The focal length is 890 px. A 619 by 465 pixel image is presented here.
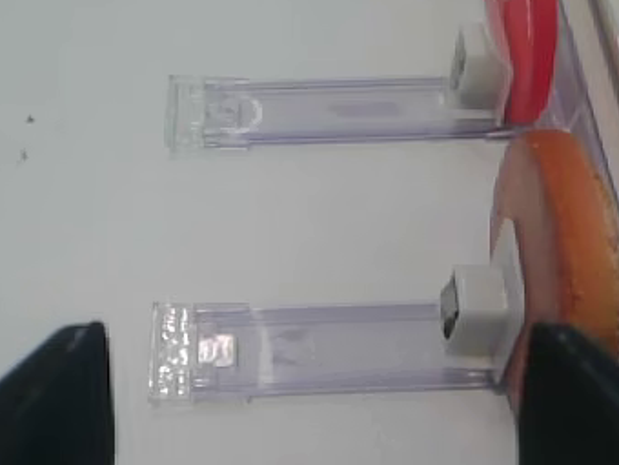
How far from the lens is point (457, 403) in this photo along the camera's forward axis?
1.079 ft

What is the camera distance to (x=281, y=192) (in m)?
0.38

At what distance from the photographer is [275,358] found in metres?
0.34

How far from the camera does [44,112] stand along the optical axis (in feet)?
1.30

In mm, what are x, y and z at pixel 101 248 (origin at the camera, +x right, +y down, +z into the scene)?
(-84, 6, 362)

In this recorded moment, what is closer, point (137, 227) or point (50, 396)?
point (50, 396)

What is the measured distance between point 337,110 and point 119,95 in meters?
0.10

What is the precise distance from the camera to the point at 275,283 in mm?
354

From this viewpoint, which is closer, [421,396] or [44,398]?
[44,398]

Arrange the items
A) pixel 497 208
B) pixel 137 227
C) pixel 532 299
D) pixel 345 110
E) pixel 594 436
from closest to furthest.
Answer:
1. pixel 594 436
2. pixel 532 299
3. pixel 497 208
4. pixel 137 227
5. pixel 345 110

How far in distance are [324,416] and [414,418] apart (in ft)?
0.10

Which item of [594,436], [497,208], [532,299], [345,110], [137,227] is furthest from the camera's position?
[345,110]

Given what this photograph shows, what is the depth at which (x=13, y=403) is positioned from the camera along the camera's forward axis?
0.10 meters

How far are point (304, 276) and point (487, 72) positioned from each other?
11.2 centimetres

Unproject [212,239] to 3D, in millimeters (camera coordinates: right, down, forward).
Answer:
(-40, 3, 364)

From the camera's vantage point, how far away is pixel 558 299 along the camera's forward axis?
0.26 metres

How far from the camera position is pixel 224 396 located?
33.1 cm

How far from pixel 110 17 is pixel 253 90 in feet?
0.28

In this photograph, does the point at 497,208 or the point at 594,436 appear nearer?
the point at 594,436

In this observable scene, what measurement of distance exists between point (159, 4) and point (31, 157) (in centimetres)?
10.3

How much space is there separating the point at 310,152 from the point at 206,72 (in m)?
0.07

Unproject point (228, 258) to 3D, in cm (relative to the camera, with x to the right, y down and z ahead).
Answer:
(-3.2, 1.0, 36.0)

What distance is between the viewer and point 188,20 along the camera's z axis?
426 mm
